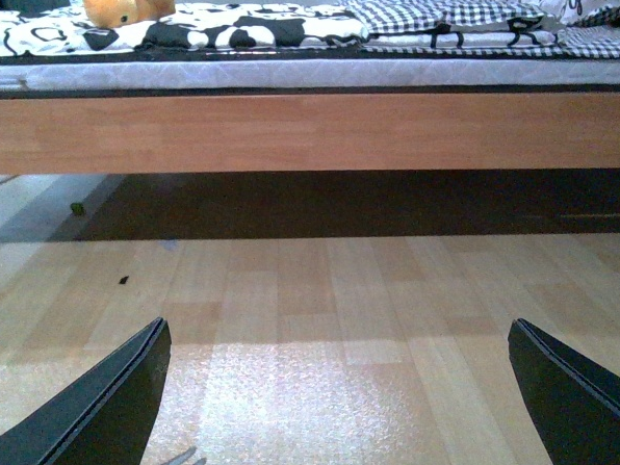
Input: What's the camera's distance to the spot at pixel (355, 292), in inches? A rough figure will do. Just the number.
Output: 39
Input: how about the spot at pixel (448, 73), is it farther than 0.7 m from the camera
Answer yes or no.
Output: yes
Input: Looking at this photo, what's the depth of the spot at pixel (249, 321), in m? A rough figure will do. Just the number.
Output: 0.91
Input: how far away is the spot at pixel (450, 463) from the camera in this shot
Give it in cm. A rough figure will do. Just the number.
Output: 61
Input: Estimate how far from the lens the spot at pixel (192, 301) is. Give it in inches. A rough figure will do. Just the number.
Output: 38
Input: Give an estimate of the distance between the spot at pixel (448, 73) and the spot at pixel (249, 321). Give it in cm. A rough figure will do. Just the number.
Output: 68
